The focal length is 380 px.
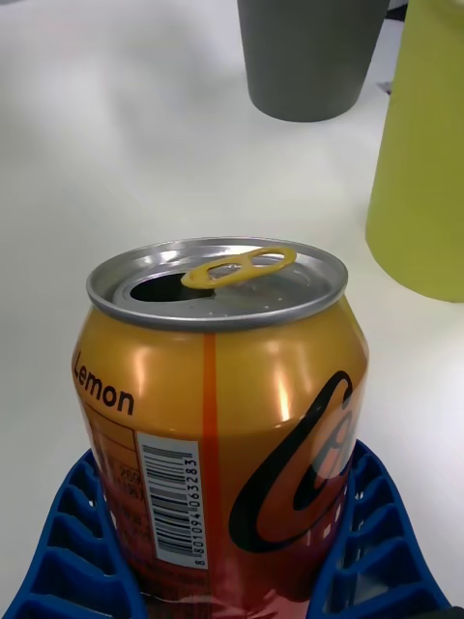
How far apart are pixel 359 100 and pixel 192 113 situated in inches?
9.42

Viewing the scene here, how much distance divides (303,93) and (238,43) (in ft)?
0.877

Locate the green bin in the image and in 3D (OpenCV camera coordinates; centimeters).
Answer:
(426, 156), at (13.9, -10.9, 26.3)

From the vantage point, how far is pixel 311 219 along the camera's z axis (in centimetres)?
43.3

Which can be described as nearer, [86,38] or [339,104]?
[339,104]

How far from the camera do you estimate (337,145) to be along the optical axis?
1.613ft

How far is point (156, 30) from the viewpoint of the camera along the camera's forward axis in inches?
27.39

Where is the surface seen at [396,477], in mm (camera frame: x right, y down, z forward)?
(130, 127, 291)

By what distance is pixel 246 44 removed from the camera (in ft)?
1.560

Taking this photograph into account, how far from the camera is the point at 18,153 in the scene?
0.532 meters

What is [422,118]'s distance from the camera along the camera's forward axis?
249 mm

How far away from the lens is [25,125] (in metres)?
0.566

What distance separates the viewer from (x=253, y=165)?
0.488 m

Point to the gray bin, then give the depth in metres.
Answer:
[310,53], 0.435 metres

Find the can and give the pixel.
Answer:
[218, 406]

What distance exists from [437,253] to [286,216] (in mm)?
174

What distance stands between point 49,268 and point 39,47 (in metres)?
0.525

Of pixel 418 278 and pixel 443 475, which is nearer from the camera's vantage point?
pixel 443 475

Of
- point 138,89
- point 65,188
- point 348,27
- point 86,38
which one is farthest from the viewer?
point 86,38

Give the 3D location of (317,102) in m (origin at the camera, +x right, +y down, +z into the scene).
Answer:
(0.116, -0.274, 0.490)
